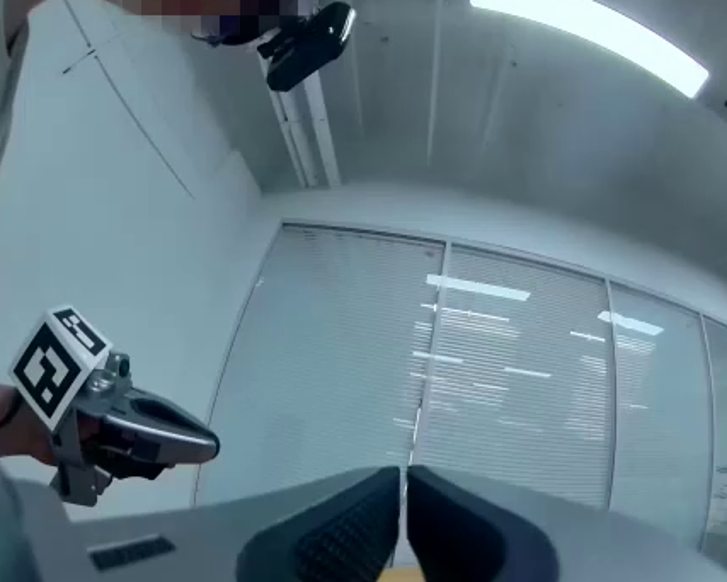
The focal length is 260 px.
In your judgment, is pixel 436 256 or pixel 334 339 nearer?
pixel 334 339

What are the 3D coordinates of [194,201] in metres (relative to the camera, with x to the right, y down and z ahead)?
(-0.954, -0.528, 1.361)

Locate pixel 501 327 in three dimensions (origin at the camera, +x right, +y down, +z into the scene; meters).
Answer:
(0.727, 0.177, 1.224)

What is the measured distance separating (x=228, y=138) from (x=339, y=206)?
0.862 m

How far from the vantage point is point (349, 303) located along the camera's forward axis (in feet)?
4.590

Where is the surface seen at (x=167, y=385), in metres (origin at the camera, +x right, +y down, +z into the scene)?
(-1.032, 0.439, 1.131)

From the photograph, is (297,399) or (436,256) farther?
(436,256)

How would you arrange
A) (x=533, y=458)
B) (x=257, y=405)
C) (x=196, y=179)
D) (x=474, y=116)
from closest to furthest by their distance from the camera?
(x=533, y=458) → (x=257, y=405) → (x=196, y=179) → (x=474, y=116)

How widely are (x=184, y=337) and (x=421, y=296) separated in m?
1.318

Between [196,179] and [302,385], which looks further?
[196,179]

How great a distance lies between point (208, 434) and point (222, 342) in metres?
1.342

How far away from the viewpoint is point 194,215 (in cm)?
137.2

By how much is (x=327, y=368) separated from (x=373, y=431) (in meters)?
0.383

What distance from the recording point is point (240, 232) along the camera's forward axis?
5.817ft

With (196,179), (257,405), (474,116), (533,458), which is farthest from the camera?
(474,116)

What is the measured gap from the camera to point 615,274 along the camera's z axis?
1267 millimetres

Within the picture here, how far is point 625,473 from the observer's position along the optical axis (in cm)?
70.1

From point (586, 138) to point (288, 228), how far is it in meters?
2.384

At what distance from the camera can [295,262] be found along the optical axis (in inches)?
62.32

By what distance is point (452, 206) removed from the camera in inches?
64.88

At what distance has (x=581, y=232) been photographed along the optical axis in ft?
4.781

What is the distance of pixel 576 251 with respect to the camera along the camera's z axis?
4.545 ft

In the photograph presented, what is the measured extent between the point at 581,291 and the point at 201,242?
2.290 m
